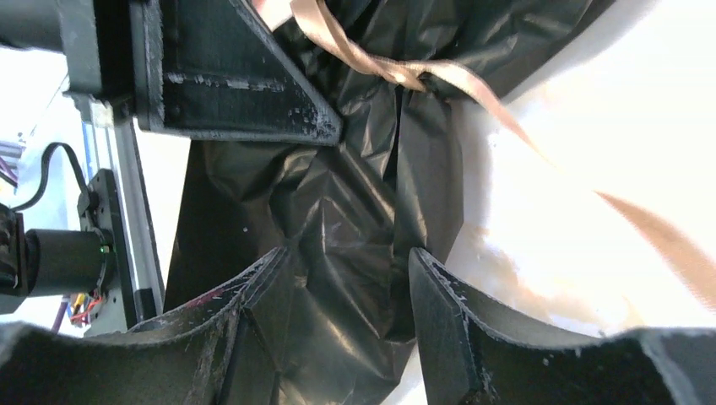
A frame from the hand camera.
> teleop check: sideways distance from claw to the tan ribbon? (Unit: centimetres)
right by 12.4
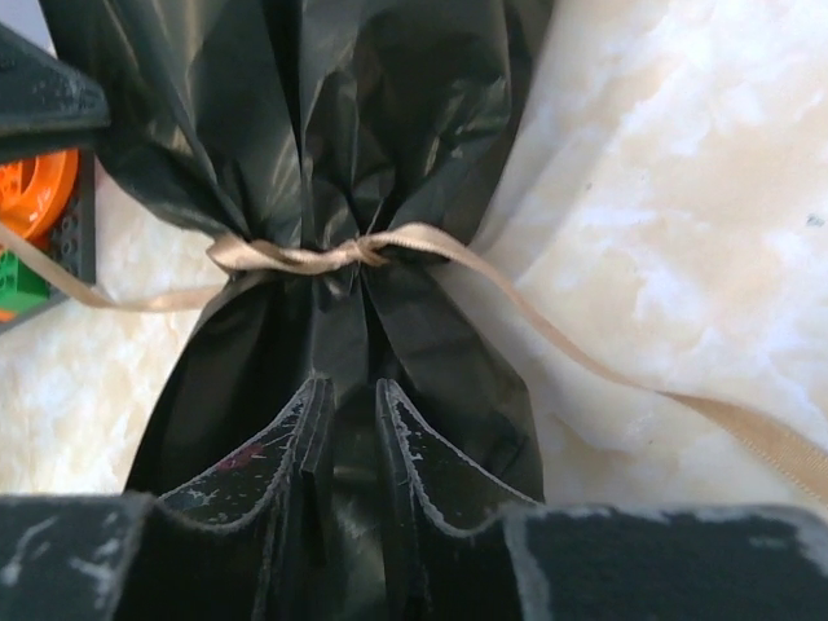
> teleop check: sideways distance from claw to the tan ribbon? (Unit: centimetres)
right by 12.4
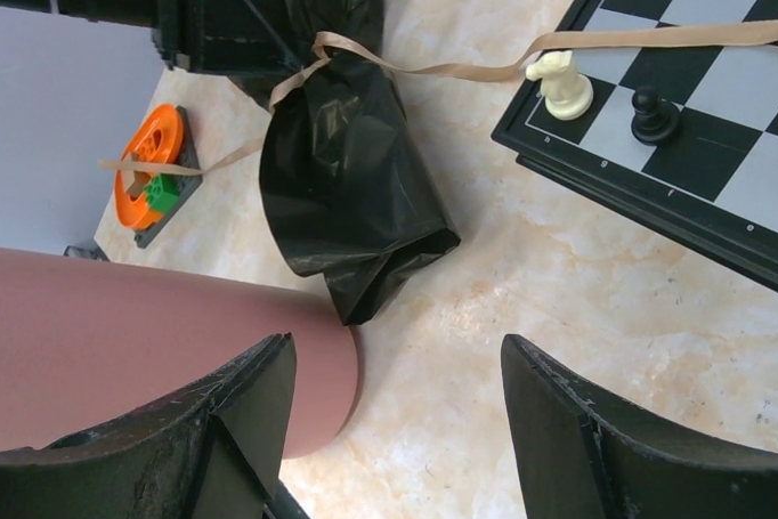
> teleop check: sideways distance from claw to the thin tan ribbon at column 754, row 33? (Unit: centimetres)
right by 15.8
